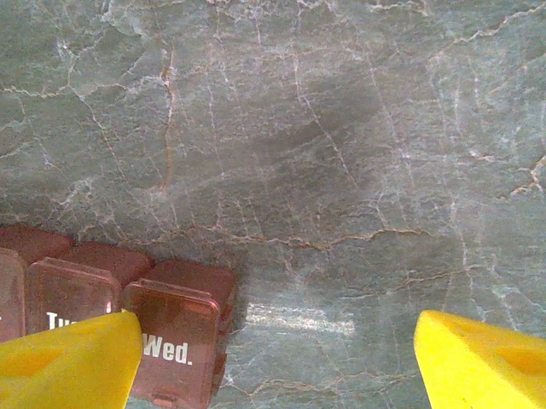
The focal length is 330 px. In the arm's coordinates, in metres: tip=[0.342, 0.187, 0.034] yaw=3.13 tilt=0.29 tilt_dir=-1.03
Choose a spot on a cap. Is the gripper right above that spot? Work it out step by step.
Cap: at (74, 287)
Going straight down, the gripper lands at: (285, 297)
Offset right in the image: about -0.056 m
Offset up in the image: about 0.010 m
Image right, in the arm's axes = (cos(yaw), sin(yaw)) = (cos(3.13), sin(3.13)) = (-1.000, 0.012)
Image up, in the arm's axes = (-sin(yaw), cos(yaw)) = (-0.012, -1.000)
Move = offset right * image right + offset up * image up = -0.056 * (-1.000, 0.012) + 0.010 * (-0.012, -1.000) = (0.056, -0.011) m
Goal = tip + move = (0.342, 0.187) + (0.056, -0.011) = (0.398, 0.176) m
Length of the move = sqrt(0.056^2 + (-0.011)^2) = 0.057 m
Lined up (within 0.02 m)? 0.057 >= 0.02, so no
